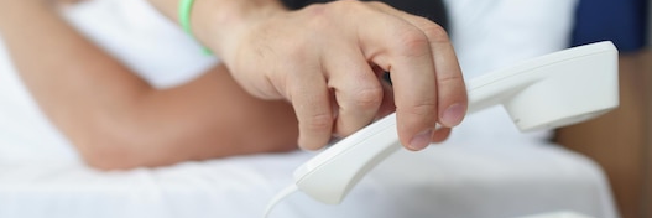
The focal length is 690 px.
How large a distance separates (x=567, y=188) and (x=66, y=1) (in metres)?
0.63

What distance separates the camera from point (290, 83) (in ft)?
1.33

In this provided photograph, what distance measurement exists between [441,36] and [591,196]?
0.35 m

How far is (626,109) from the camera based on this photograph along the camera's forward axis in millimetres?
716

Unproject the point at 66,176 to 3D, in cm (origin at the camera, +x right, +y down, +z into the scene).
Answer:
(-22, 6, 59)

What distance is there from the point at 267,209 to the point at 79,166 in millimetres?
298

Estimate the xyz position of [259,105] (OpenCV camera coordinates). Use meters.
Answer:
(-0.06, 0.00, 0.65)

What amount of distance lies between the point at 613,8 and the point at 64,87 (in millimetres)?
575

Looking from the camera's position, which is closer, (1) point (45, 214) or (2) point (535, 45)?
(1) point (45, 214)

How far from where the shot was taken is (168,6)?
0.64 meters

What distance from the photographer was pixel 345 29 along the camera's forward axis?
0.40 metres

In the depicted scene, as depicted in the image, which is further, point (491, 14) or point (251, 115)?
point (491, 14)

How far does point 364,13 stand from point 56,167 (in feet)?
1.25

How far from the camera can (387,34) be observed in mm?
371

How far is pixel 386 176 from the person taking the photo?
59 centimetres

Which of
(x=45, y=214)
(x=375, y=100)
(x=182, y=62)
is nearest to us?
(x=375, y=100)

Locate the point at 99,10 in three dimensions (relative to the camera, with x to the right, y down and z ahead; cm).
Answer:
(-27, -12, 83)

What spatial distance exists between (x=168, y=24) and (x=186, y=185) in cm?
28

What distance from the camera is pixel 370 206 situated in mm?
563

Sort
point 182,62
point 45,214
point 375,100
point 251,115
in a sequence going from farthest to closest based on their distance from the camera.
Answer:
point 182,62, point 251,115, point 45,214, point 375,100

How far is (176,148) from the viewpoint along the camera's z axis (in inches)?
25.3

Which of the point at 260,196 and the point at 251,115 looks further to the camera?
the point at 251,115

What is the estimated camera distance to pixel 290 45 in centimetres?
41
